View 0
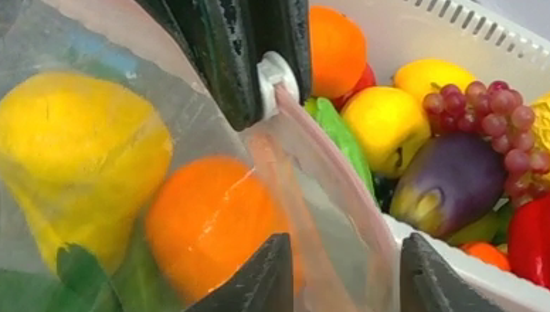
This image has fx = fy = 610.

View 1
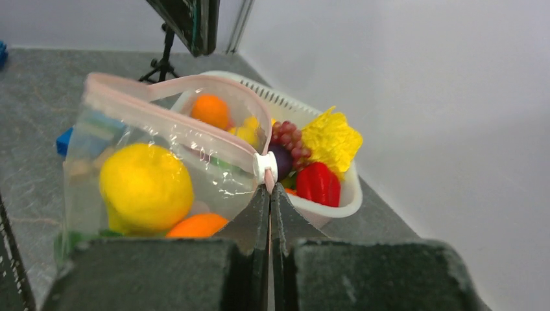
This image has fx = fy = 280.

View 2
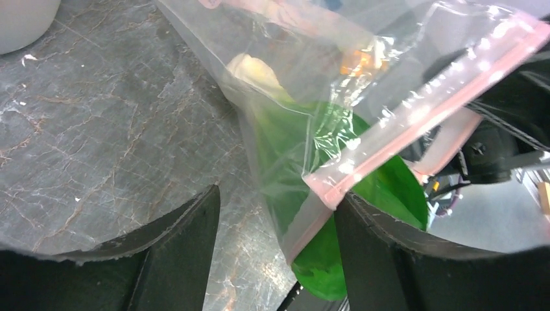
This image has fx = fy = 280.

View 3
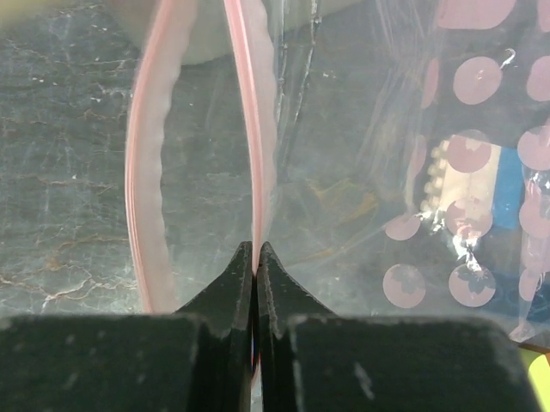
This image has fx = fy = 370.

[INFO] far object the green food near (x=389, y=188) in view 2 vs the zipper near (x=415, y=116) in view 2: the green food
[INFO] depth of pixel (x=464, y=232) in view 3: 300 mm
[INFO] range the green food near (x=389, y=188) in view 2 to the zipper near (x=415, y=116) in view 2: 64 mm
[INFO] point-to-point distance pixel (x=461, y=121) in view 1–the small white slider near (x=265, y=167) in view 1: 644 mm
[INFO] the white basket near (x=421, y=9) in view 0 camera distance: 543 mm
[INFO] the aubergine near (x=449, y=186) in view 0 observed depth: 420 mm
